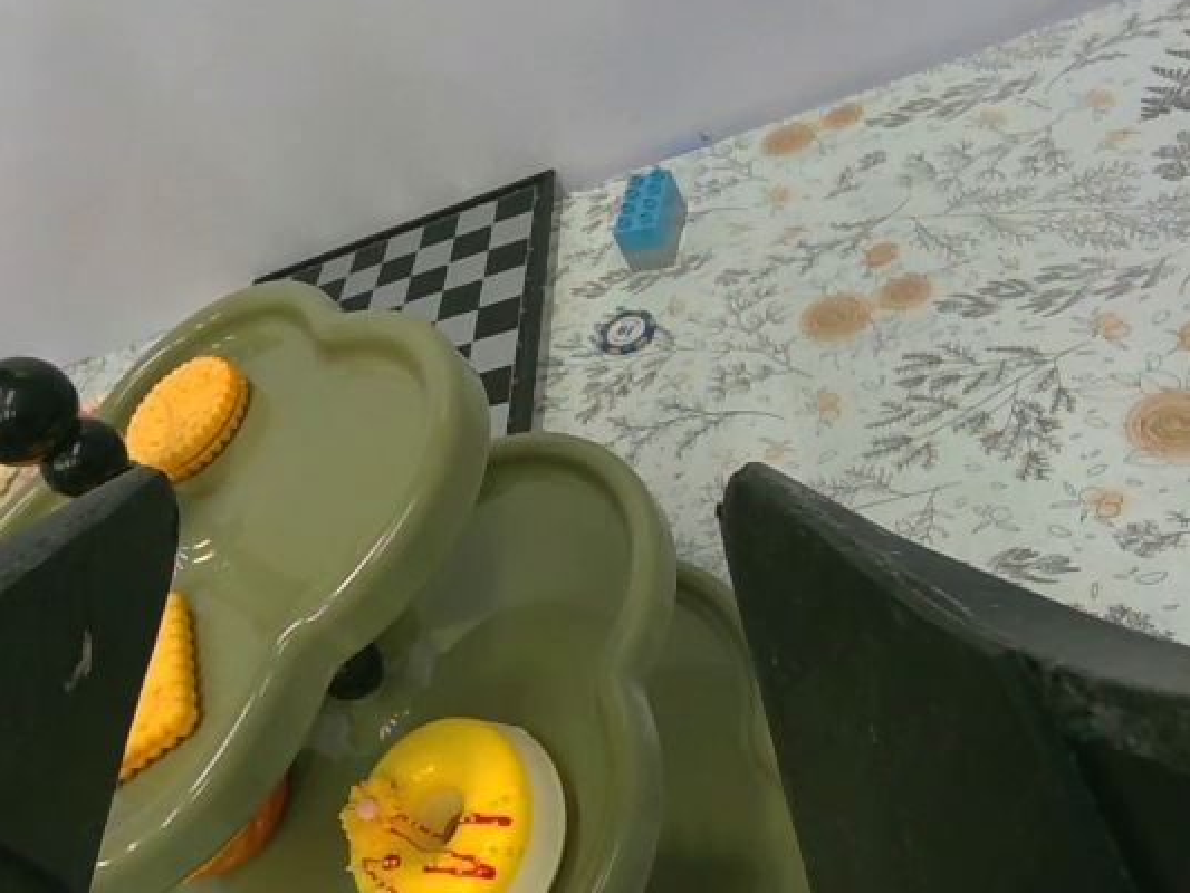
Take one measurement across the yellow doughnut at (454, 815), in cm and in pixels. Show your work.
True span: about 6.6 cm
Opposite edges: (347, 805), (563, 805)
Span in the image = 563 - 347 = 216 px
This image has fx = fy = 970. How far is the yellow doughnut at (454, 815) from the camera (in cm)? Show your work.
Depth = focal length * true span / span in the image = 970 * 6.6 / 216 = 29.6 cm
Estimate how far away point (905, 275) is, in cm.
56.5
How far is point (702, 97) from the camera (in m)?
0.75
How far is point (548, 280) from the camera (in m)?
0.73
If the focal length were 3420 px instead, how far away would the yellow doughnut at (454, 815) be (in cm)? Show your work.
Depth = focal length * true span / span in the image = 3420 * 6.6 / 216 = 104.5 cm
